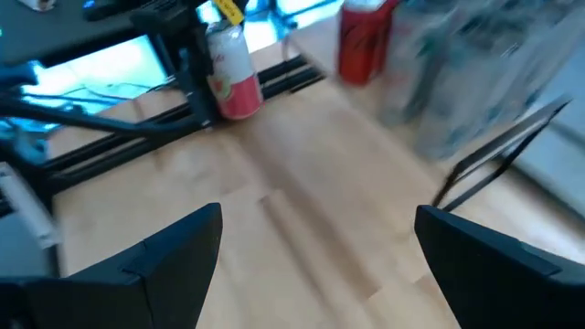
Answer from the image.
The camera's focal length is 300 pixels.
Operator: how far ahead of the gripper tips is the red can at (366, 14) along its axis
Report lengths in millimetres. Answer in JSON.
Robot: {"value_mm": 318}
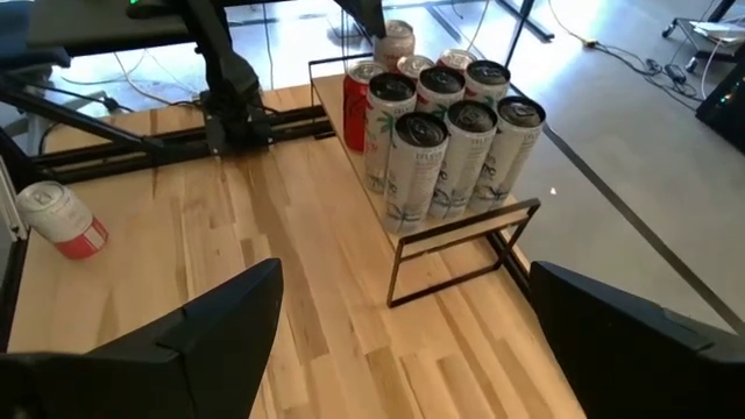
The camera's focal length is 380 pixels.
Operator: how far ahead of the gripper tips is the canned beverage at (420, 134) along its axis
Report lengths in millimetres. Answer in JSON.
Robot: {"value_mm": 286}
